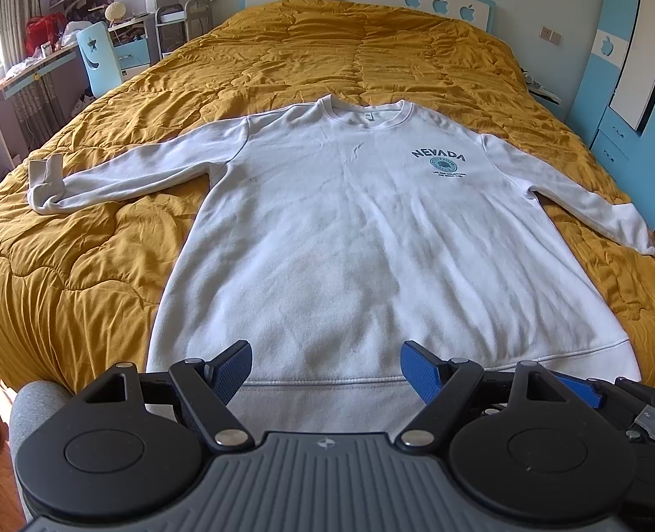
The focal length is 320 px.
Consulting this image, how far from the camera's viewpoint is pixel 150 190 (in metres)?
0.38

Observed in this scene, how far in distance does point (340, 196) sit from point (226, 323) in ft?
0.75

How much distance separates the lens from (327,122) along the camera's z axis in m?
0.55

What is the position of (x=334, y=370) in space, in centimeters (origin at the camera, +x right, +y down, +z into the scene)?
(0.5, 7.5, 22.1)

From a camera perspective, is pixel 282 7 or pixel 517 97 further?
pixel 282 7

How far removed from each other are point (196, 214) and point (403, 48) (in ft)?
4.50

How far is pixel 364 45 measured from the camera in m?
1.19

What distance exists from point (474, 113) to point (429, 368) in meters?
0.77

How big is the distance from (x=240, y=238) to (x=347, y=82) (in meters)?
0.61

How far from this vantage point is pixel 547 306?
261 millimetres

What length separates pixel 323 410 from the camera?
206 mm

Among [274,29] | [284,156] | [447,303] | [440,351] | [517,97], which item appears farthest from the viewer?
[274,29]

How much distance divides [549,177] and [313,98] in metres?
0.51

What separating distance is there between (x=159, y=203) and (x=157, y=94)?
1.808 feet

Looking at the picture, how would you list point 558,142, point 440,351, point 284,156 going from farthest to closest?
1. point 558,142
2. point 284,156
3. point 440,351

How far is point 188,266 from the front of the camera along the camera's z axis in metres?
0.28

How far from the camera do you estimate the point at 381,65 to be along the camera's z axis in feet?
3.19

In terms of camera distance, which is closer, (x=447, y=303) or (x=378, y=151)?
(x=447, y=303)

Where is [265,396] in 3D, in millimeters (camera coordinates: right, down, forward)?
(-44, 92, 208)

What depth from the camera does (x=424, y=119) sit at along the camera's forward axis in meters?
0.57

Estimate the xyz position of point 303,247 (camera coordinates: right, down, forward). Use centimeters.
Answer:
(-2.4, -1.8, 31.5)

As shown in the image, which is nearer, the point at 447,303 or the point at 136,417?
the point at 136,417

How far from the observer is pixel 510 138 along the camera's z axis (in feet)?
2.03
